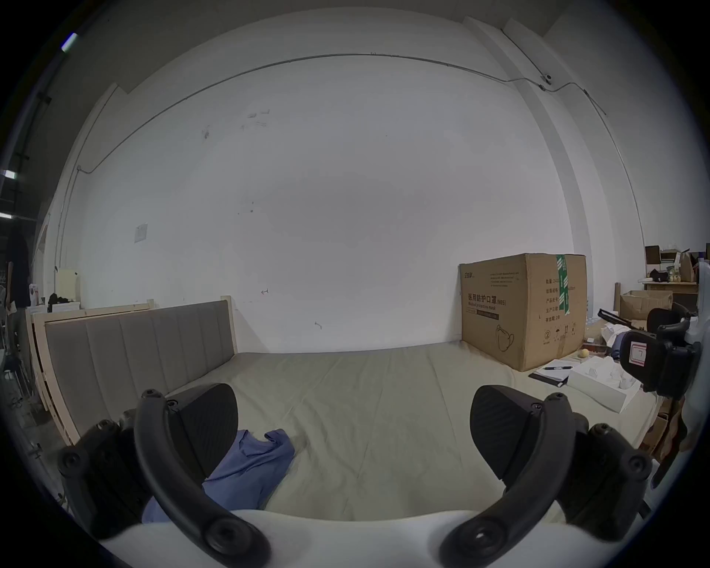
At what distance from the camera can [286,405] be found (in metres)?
0.62

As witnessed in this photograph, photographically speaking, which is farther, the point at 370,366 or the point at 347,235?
the point at 347,235

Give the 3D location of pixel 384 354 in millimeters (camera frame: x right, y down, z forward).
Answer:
(164, 386, 1128)

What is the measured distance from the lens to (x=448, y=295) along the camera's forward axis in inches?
49.89

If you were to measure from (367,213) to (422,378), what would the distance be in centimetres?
97.9

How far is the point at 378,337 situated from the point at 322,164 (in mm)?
1188

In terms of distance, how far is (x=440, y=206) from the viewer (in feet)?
4.14

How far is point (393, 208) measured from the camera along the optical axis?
126.3 cm

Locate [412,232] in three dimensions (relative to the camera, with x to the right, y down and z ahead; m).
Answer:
(0.356, -0.331, 1.265)

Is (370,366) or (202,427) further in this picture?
(370,366)

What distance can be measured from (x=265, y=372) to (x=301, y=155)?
137.3cm

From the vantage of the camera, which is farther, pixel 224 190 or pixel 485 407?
pixel 224 190

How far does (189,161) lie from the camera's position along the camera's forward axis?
49.25 inches

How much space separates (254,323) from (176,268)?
82.4cm

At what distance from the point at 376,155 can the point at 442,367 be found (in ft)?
4.40

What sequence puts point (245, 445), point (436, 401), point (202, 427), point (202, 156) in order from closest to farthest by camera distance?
point (202, 427) → point (245, 445) → point (436, 401) → point (202, 156)

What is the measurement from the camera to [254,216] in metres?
1.26

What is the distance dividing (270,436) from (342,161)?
4.851ft

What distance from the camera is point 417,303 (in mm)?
1266

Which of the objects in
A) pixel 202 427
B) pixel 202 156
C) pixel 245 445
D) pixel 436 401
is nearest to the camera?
pixel 202 427

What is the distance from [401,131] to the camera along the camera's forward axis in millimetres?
1254

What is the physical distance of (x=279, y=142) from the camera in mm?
1256

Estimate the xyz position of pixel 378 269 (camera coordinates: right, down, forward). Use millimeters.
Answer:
(138, -97, 1264)
